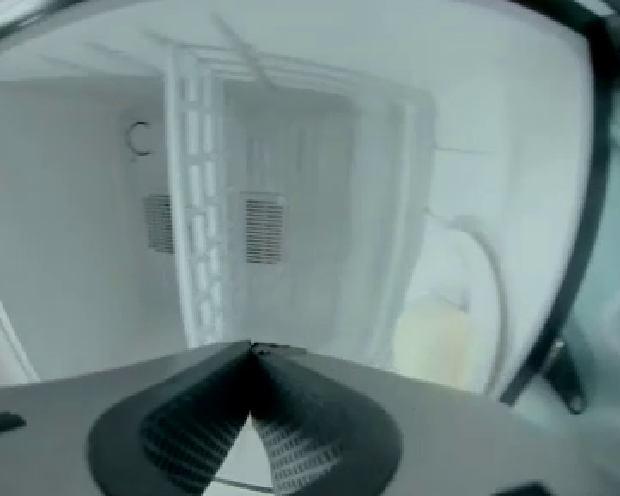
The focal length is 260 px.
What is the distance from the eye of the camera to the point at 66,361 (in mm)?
205

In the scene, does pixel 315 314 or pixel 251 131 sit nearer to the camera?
pixel 251 131

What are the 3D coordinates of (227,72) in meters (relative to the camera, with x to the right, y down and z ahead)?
(-0.057, -0.131, 0.159)

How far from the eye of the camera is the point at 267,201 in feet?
0.99

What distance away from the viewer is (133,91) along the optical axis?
188 millimetres

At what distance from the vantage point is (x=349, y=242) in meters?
0.32

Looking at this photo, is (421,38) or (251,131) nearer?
(421,38)

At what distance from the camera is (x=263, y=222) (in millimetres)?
312

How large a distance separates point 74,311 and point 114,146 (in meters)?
0.21

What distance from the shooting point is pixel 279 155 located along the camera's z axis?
0.920 ft

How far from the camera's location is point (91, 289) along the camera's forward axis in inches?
9.66

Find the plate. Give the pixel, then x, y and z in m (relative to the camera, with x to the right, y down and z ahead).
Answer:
(454,316), at (0.118, 0.057, 0.207)

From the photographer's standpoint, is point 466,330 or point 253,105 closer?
point 466,330

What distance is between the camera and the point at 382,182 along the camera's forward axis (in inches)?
11.60

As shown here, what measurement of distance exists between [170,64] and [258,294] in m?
0.30

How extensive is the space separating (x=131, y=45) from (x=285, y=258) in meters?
0.28

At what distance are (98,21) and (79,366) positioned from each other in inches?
13.76

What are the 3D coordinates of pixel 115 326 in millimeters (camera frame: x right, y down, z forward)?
(-260, 119, 292)
